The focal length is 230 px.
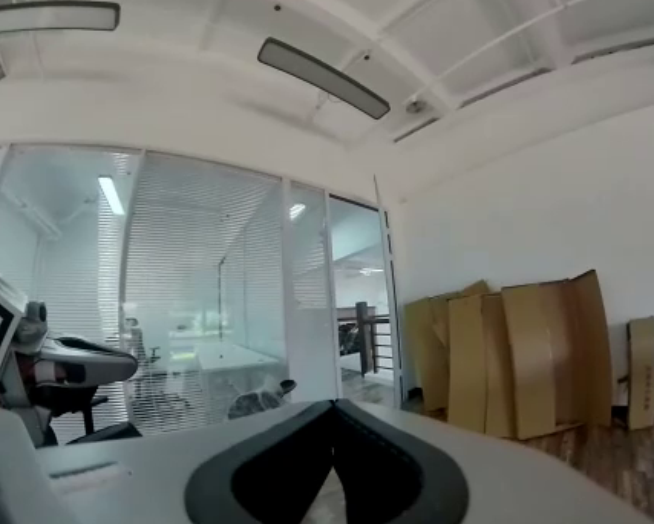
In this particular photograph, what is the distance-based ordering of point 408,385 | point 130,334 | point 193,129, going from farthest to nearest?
1. point 408,385
2. point 193,129
3. point 130,334

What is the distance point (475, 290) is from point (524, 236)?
0.642 metres

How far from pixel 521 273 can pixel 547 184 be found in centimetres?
81.1

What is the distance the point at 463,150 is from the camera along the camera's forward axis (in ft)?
7.350

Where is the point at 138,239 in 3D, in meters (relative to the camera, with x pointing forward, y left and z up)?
(1.237, 1.168, 0.162)

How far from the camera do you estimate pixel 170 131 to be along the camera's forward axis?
148.2 centimetres

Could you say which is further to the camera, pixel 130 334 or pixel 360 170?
pixel 360 170

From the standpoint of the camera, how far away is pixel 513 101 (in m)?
1.774

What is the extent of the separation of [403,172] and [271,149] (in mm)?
1780

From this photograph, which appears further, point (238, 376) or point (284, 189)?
point (284, 189)

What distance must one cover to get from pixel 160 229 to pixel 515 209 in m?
2.768

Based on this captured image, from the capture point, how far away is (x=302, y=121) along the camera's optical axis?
2199 millimetres

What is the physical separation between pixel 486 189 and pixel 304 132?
187.1cm

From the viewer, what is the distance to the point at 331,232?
2.140 metres

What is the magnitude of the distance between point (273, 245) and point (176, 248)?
0.691m

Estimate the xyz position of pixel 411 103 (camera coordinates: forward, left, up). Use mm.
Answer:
(1708, -683, 1350)

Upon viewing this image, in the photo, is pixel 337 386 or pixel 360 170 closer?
pixel 337 386

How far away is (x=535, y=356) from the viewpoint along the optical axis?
1203mm

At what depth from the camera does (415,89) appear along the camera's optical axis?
2.235 meters

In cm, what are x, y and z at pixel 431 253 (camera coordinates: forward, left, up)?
(236.5, -112.0, 10.6)

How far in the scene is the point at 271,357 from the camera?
1.582m

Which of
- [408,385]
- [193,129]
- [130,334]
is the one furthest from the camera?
[408,385]

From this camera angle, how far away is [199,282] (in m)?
1.415
